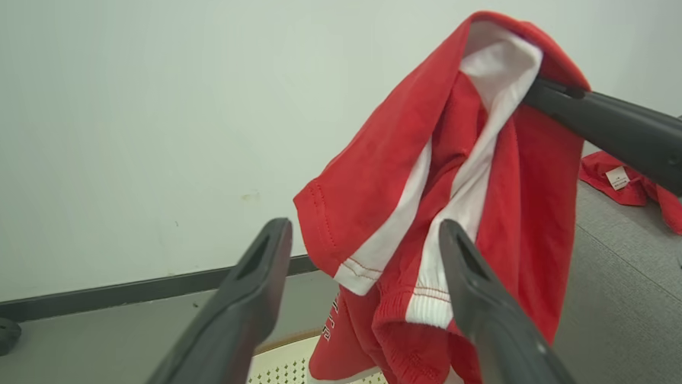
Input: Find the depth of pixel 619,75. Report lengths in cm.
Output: 84.6
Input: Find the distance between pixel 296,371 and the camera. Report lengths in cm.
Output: 53.3
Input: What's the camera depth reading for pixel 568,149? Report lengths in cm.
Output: 16.4
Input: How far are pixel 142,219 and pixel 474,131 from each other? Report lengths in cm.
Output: 64.4
